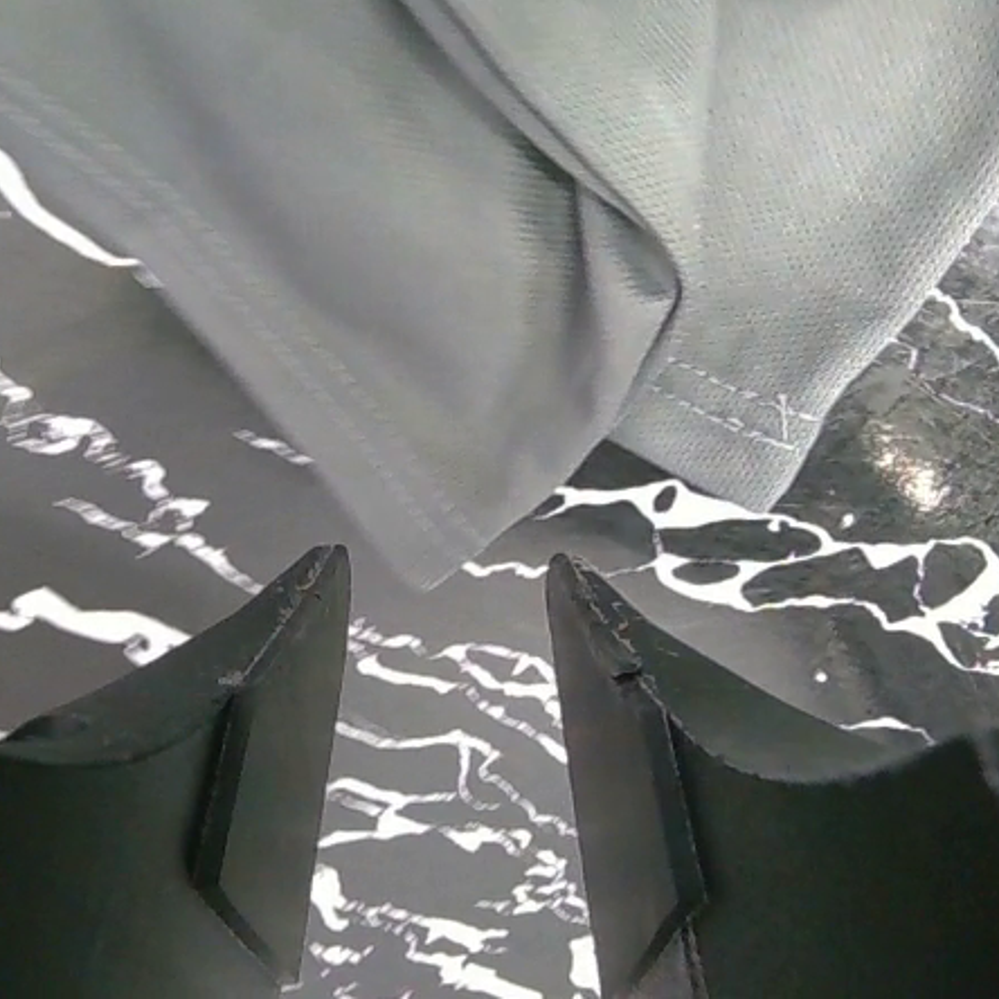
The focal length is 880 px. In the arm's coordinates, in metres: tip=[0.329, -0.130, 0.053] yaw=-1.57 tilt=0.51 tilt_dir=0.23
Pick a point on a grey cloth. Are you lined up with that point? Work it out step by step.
Grey cloth: pixel (505, 194)
Going straight down, the gripper lands at: (472, 496)
Error right in the image ≈ 0.005 m
Error up in the image ≈ 0.061 m
Image right, in the arm's axes = (cos(yaw), sin(yaw)) = (cos(-1.57), sin(-1.57)) = (0.001, -1.000)
Image up, in the arm's axes = (-sin(yaw), cos(yaw)) = (1.000, 0.001)
Move = error right × image right + error up × image up = 0.005 × (0.001, -1.000) + 0.061 × (1.000, 0.001) = (0.061, -0.005) m
New position = tip + move = (0.329, -0.130) + (0.061, -0.005) = (0.390, -0.135) m
Length of the move = √(0.061² + (-0.005)²) = 0.061 m
Lined up (within 0.02 m)? 0.061 ≥ 0.02, so no
